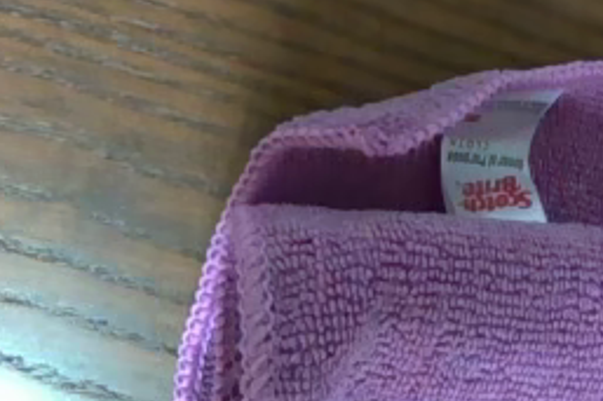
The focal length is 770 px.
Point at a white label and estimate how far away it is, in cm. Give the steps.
Pixel: (486, 146)
Edges: (442, 144), (528, 154)
Size in the image = sqrt((528 - 442)^2 + (154 - 144)^2) = 87 px
Real size ≈ 1.7 cm
Distance from the camera = focal length * real size / size in the image = 770 * 1.7 / 87 = 15.0 cm
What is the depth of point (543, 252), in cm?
12.7
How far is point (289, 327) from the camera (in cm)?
11.1
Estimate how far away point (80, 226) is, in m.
0.144
